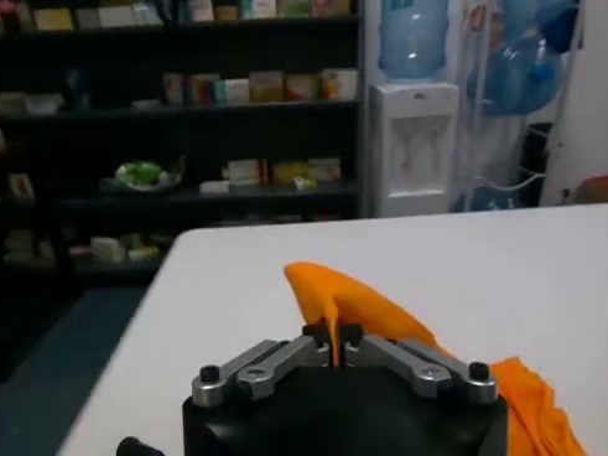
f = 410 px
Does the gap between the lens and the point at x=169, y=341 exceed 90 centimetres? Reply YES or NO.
NO

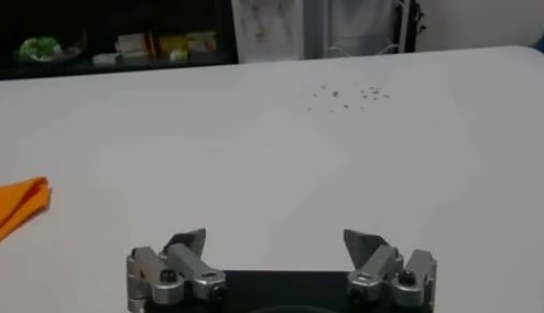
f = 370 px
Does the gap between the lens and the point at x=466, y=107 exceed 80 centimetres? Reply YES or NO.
NO

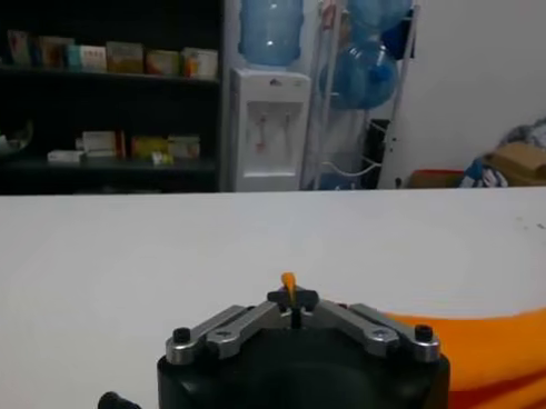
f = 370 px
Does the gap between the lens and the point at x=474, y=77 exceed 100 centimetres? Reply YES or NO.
YES

